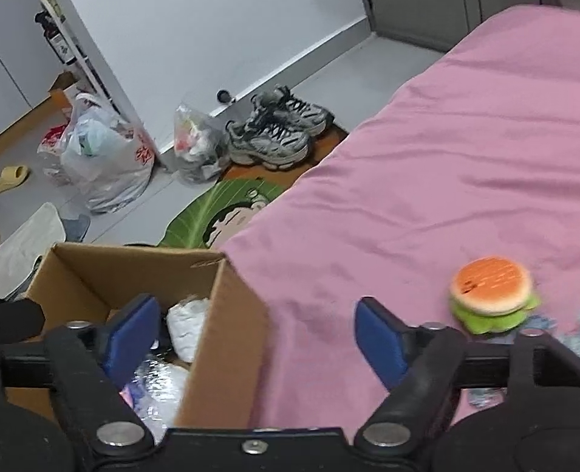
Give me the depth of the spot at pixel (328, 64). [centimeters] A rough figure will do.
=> 151 centimeters
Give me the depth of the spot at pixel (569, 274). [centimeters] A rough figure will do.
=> 28 centimeters
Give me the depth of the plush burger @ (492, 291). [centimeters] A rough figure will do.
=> 26 centimeters
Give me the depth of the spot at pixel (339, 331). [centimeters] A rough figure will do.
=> 32 centimeters
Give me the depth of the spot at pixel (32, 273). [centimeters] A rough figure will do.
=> 122 centimeters
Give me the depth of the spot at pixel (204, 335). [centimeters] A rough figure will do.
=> 25 centimeters
